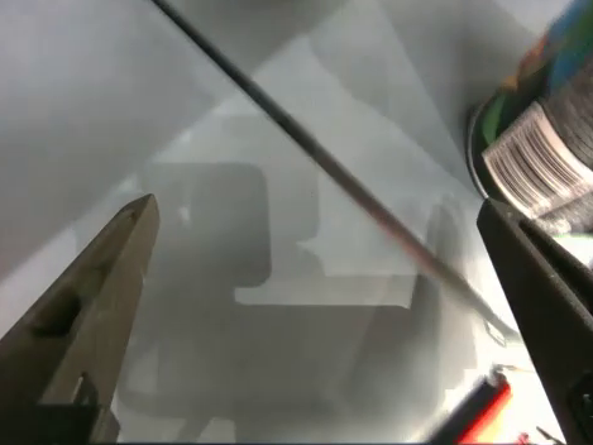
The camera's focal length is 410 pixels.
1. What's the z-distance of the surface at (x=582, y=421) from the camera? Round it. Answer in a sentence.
The distance between the lens and the surface at (x=582, y=421) is 8 centimetres.
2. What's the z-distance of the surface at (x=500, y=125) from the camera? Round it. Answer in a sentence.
The distance between the lens and the surface at (x=500, y=125) is 13 centimetres.
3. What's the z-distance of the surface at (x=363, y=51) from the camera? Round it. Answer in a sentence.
The distance between the lens and the surface at (x=363, y=51) is 17 centimetres.
